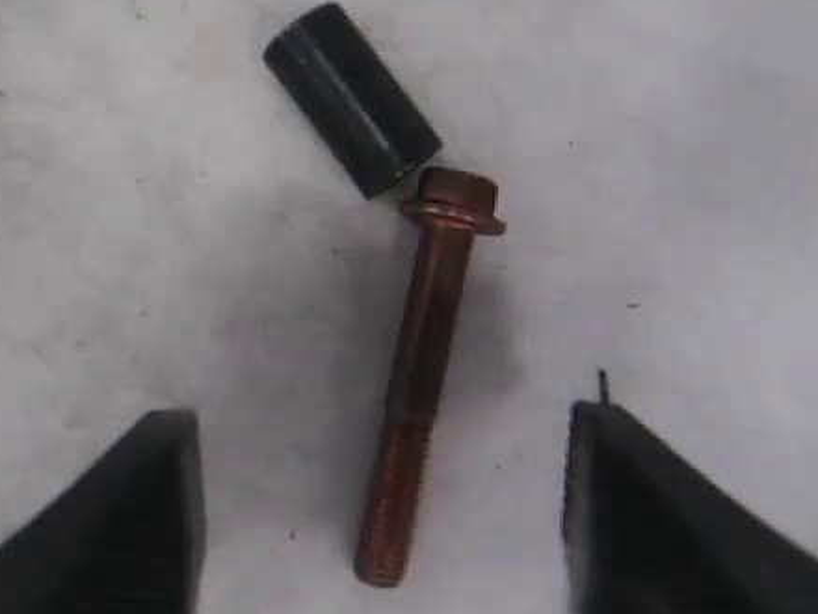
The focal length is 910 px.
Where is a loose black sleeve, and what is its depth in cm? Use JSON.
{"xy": [354, 99], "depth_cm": 16.1}
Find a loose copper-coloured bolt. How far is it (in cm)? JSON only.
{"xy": [421, 374], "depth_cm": 16.3}
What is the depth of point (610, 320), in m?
0.18
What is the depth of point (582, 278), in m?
0.18
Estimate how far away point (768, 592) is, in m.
0.07
